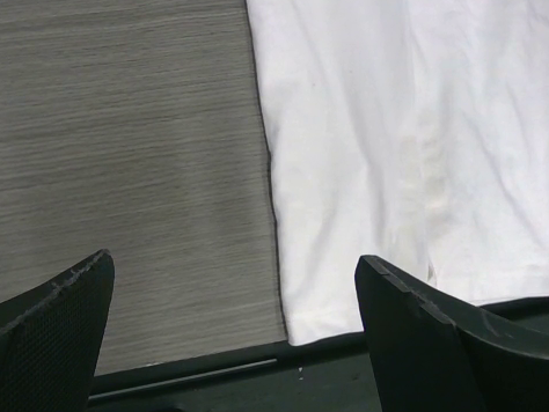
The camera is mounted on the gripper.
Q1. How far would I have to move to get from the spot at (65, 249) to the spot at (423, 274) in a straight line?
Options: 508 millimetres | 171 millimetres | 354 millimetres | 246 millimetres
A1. 246 millimetres

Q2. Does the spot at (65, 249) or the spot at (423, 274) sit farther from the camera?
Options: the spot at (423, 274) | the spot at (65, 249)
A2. the spot at (423, 274)

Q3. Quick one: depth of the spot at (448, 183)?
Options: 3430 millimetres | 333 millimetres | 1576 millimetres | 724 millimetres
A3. 333 millimetres

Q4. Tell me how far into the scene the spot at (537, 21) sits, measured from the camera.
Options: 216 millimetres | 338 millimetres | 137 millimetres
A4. 338 millimetres

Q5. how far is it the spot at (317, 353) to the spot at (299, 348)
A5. 14 millimetres

